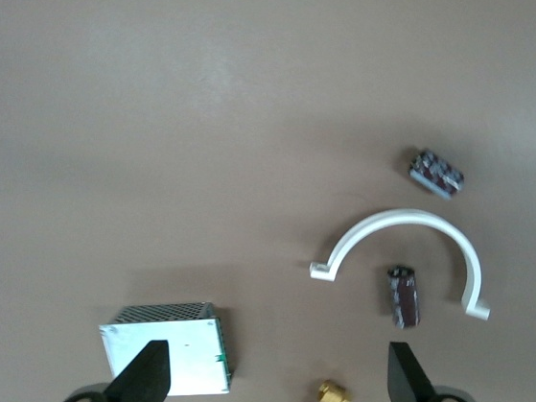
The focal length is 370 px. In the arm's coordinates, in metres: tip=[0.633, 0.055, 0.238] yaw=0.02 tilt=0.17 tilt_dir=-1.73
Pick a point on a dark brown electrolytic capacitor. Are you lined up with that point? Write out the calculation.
Dark brown electrolytic capacitor: pixel (402, 281)
Spot straight below the gripper: (299, 221)
Gap right in the picture ≈ 0.108 m
Gap up in the picture ≈ -0.060 m
Picture right, in the arm's axes = (cos(yaw), sin(yaw)) = (cos(0.02), sin(0.02)) = (1.000, 0.020)
Picture up, in the arm's axes = (-sin(yaw), cos(yaw)) = (-0.020, 1.000)
Move = gap right * picture right + gap up * picture up = 0.108 * (1.000, 0.020) + (-0.060) * (-0.020, 1.000) = (0.109, -0.058) m
Goal = tip + move = (0.633, 0.055) + (0.109, -0.058) = (0.742, -0.003) m
Length of the move = sqrt(0.109^2 + (-0.058)^2) = 0.123 m
Lined up (within 0.02 m)? 0.123 >= 0.02, so no
